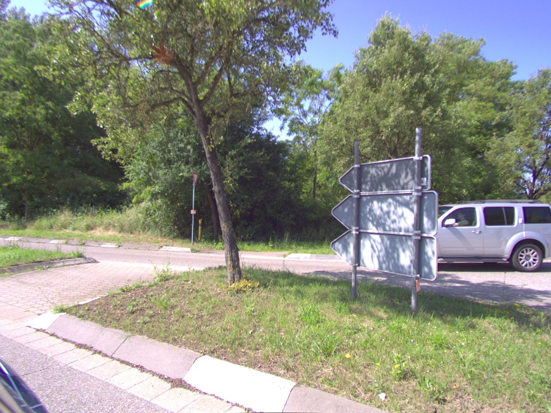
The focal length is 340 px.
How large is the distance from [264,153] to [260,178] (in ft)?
8.45

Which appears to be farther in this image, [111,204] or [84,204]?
[111,204]

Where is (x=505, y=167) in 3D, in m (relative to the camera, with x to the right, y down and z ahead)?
(9.52, -1.56, 14.11)

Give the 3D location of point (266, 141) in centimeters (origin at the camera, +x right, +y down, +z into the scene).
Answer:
(-46, -332, 1819)

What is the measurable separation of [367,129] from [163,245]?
916 cm

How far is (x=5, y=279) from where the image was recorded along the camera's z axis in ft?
22.9

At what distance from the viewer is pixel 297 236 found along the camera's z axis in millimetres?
17271

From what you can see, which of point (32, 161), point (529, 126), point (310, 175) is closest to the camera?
point (529, 126)

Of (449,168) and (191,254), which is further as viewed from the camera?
(191,254)

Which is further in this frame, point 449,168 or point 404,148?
point 404,148

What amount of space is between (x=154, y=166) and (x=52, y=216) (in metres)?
8.93

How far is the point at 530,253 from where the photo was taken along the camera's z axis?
8.51 meters

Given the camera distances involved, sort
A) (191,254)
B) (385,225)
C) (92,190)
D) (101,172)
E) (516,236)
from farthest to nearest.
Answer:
(101,172)
(92,190)
(191,254)
(516,236)
(385,225)

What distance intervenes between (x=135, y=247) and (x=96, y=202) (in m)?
12.5

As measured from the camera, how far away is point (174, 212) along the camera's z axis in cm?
1871

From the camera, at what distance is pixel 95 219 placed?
19422mm

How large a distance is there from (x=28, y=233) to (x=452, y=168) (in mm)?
20567

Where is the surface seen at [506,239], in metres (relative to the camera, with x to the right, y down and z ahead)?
(5.71, 0.80, 8.42)

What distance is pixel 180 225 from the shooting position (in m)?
18.6

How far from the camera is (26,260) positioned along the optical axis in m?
8.15

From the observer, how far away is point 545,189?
14703 mm

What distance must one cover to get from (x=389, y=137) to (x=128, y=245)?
36.3 feet

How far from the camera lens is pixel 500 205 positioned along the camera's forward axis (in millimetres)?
8682
